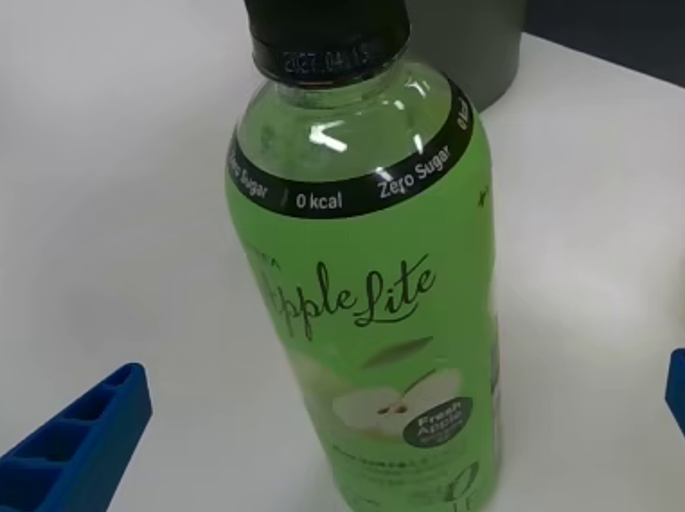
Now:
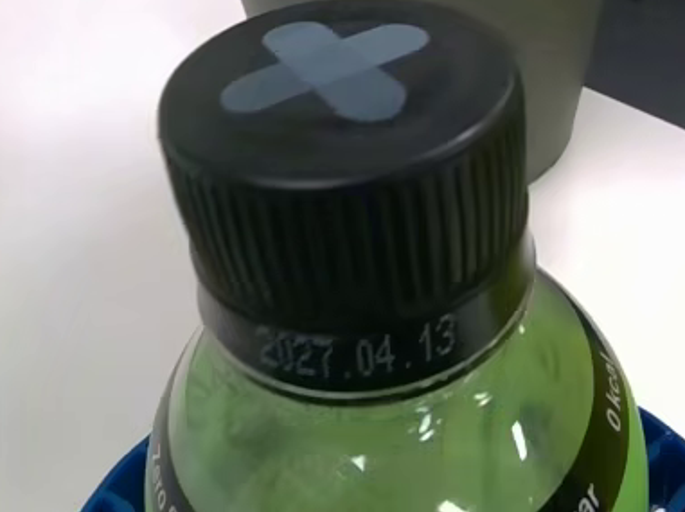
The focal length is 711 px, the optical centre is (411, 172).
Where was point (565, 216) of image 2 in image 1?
[511, 135]
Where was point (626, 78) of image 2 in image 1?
[603, 49]
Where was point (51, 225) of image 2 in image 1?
[90, 169]
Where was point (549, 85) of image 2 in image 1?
[489, 26]
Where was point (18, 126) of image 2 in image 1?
[53, 96]
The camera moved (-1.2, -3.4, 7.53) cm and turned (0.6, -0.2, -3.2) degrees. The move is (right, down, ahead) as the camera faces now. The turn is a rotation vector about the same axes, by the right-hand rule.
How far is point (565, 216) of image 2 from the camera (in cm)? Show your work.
Match in image 1: (511, 135)
Lens distortion: small
Corrected for the turn = (511, 135) rotated by (-0.6, 0.2, 3.2) degrees = (515, 148)
Parallax in y = 148 - 216 = -68 px
Pixels from centre = 148 - 172 = -24 px
Depth = (focal length * move down - pixels from centre * move ahead) / parallax = (711 * (-3.4) - (-24) * 7.53) / (-68) = (-2417.4 - (-180.72)) / (-68) = -2236.68 / (-68) = 32.9 cm
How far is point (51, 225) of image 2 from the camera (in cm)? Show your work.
Match in image 1: (90, 169)
Lens distortion: small
Corrected for the turn = (90, 169) rotated by (-0.6, 0.2, 3.2) degrees = (93, 159)
Parallax in y = 159 - 225 = -66 px
Pixels from centre = 159 - 172 = -13 px
Depth = (focal length * move down - pixels from centre * move ahead) / parallax = (711 * (-3.4) - (-13) * 7.53) / (-66) = (-2417.4 - (-97.89)) / (-66) = -2319.51 / (-66) = 35.1 cm
